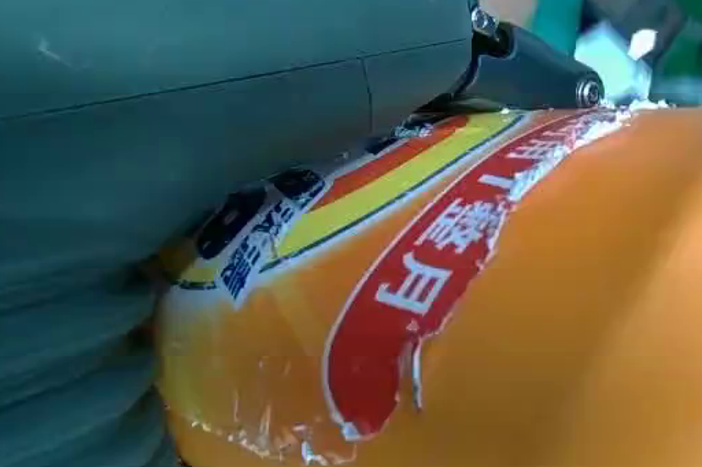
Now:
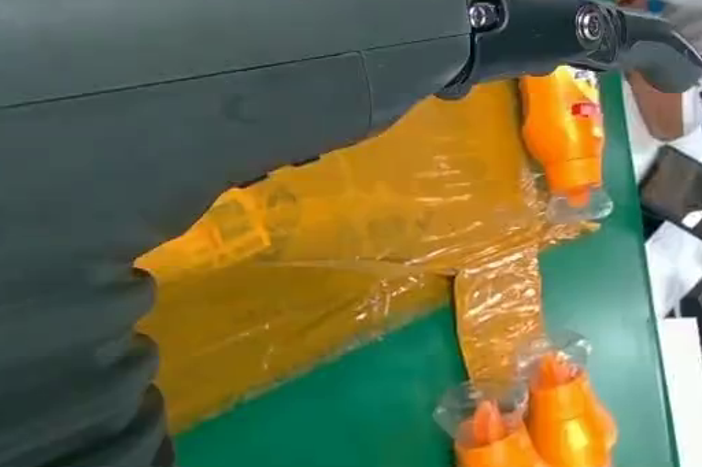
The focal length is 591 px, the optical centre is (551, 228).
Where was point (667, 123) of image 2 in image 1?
out of view
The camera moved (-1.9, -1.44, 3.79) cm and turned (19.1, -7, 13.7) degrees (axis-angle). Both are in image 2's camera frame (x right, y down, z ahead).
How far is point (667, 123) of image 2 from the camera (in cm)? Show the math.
Match in image 1: out of view, so can't triangulate
Depth by eye ≈ 87.4 cm
